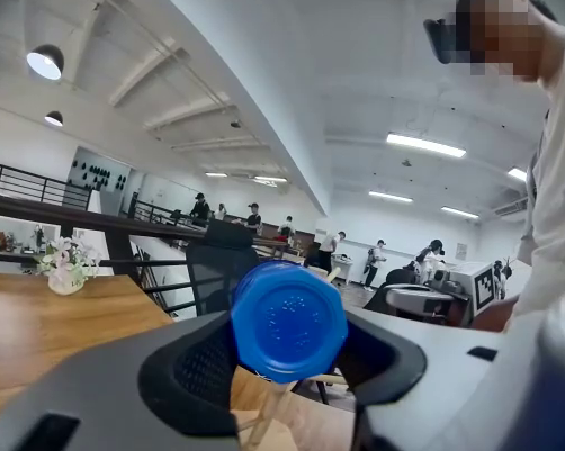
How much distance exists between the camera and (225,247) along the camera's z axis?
3.216 feet

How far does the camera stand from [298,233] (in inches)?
226.01

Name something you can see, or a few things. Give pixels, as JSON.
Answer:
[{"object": "mug tree", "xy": [261, 427]}]

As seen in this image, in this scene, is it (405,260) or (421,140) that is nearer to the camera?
(421,140)

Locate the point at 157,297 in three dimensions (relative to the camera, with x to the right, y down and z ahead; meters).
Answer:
(-3.261, 1.902, 3.639)

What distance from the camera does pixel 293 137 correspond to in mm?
2166

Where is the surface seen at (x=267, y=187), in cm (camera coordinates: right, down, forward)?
(-55.1, -140.0, 611.1)

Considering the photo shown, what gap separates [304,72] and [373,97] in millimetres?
1183

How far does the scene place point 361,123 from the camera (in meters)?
2.864

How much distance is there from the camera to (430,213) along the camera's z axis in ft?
14.984

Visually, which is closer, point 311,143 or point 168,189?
point 311,143

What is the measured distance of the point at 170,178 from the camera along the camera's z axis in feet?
18.507

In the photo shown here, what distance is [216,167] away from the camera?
5.965 metres

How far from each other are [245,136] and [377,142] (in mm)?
3207

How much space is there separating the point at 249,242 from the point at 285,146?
1462 mm

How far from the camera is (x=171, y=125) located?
406.8 centimetres

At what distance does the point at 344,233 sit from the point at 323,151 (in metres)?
2.880

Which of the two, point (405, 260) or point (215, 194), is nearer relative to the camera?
point (405, 260)
